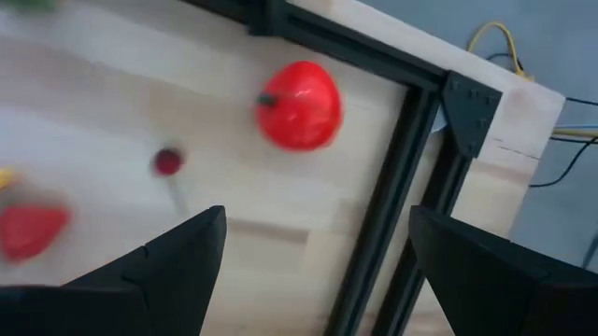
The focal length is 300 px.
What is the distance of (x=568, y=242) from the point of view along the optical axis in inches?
56.23

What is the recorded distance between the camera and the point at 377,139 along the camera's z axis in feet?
0.854

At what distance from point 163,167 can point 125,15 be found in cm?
9.7

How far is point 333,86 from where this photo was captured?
0.634 feet

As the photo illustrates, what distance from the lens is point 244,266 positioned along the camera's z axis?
255 millimetres

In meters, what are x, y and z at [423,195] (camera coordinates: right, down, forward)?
(0.119, 0.027, 0.286)

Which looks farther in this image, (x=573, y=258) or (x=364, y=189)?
(x=573, y=258)

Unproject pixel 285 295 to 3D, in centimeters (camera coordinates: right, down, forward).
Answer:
(-1.0, 11.5, 27.4)

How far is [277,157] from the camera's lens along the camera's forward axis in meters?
0.240

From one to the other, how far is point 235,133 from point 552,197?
160.5 cm

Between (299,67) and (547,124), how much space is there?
0.283 metres

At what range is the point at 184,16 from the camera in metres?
0.198

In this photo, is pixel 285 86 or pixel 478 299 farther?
pixel 285 86

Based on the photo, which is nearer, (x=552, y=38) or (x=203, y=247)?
(x=203, y=247)

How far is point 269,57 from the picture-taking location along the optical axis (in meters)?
0.219

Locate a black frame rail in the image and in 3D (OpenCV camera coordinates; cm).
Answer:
(387, 202), at (7.6, 2.9, 25.6)

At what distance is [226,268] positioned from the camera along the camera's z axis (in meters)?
0.251

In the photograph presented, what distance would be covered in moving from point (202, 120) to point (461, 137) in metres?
0.209
